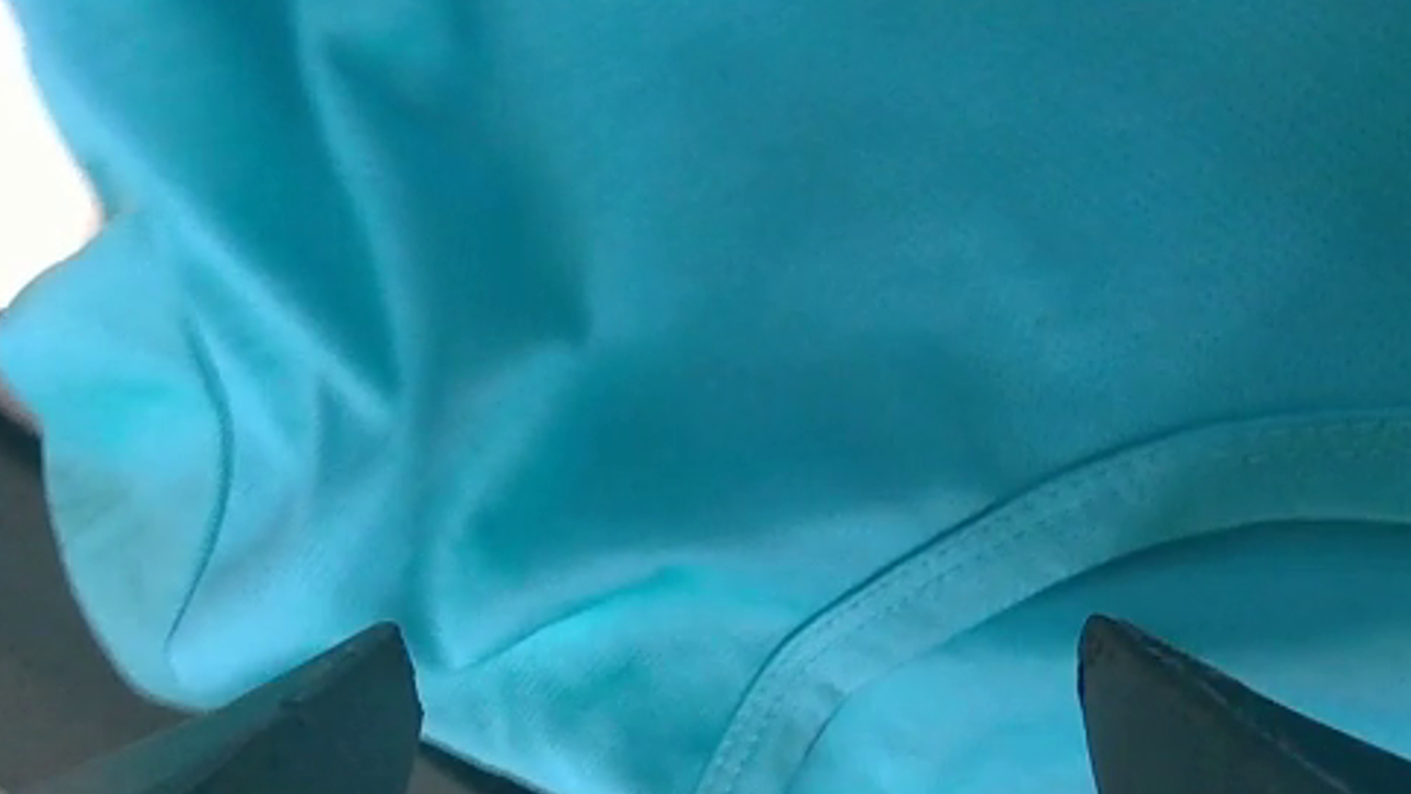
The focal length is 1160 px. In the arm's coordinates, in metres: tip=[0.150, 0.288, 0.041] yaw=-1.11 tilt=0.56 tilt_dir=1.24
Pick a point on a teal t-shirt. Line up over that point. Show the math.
Teal t-shirt: at (730, 262)
Where the gripper would land: (818, 552)
Offset right in the picture: about -0.014 m
Offset up in the picture: about 0.041 m
Picture right, in the arm's axes = (cos(yaw), sin(yaw)) = (cos(-1.11), sin(-1.11)) = (0.445, -0.896)
Picture up, in the arm's axes = (-sin(yaw), cos(yaw)) = (0.896, 0.445)
Move = offset right * picture right + offset up * picture up = -0.014 * (0.445, -0.896) + 0.041 * (0.896, 0.445) = (0.031, 0.031) m
Target = tip + move = (0.150, 0.288) + (0.031, 0.031) = (0.181, 0.319) m
Distance to move = sqrt(0.031^2 + 0.031^2) = 0.044 m
Lined up to begin with (within 0.02 m)? 0.044 >= 0.02, so no
